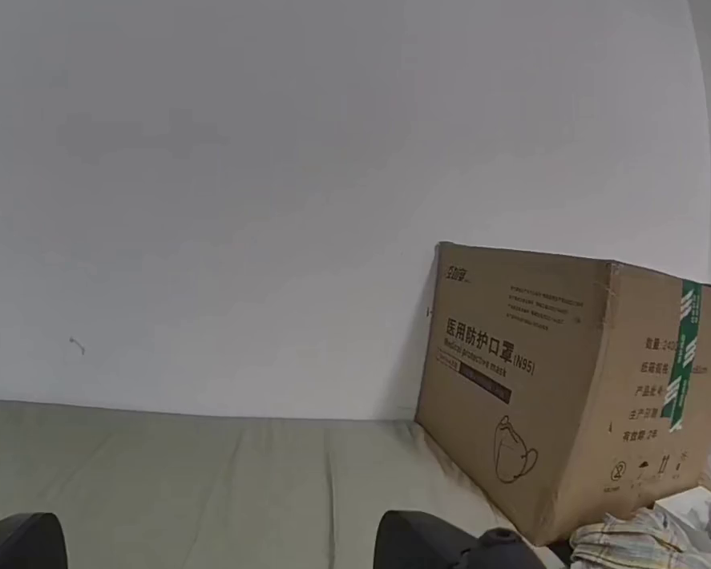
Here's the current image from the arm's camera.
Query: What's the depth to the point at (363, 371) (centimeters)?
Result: Somewhere near 120.8 centimeters.
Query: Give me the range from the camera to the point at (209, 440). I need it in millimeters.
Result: I'd say 936 millimeters.
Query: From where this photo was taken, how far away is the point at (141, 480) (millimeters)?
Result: 710 millimeters or so.
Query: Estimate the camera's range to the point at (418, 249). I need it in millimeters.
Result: Its depth is about 1219 millimeters.
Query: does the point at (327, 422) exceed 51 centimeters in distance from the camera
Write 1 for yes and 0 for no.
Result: 1
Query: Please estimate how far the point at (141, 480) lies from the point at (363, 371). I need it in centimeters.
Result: About 65.4 centimeters, straight-line.
